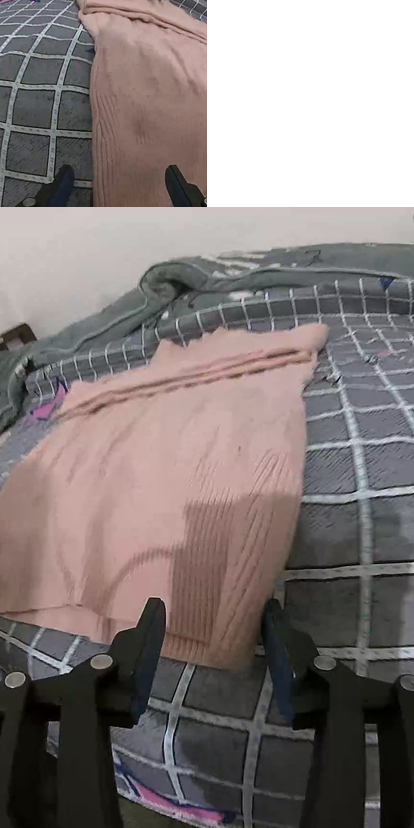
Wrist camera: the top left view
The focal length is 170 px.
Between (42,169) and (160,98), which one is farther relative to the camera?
(160,98)

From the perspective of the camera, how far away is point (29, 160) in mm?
124

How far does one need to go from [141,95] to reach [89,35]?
0.11m

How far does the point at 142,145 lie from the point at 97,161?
0.04 meters

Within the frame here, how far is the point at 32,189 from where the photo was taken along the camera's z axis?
0.372 ft

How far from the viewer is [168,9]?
1.293 ft

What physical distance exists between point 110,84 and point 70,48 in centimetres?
7.0

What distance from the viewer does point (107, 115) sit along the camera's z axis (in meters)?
0.13

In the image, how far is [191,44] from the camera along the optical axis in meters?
0.24

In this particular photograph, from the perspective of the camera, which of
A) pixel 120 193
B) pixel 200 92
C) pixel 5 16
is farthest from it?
pixel 5 16

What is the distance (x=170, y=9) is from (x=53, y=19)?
330 mm

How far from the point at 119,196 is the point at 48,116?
85mm

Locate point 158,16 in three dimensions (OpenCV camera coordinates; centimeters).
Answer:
(9.5, -16.1, 27.3)

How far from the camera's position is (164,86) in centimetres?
15.5

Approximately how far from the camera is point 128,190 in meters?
0.12

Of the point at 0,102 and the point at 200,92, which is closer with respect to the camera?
the point at 0,102

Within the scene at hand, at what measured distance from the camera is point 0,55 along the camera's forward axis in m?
0.16

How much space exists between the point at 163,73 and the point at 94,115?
0.270ft

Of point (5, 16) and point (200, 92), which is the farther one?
point (5, 16)

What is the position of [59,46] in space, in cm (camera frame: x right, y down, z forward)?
(-4.9, -6.4, 18.2)

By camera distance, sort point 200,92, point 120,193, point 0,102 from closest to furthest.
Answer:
point 120,193 → point 0,102 → point 200,92

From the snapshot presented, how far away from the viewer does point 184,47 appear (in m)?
0.22

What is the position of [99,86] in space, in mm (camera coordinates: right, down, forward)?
(-4, -14, 147)
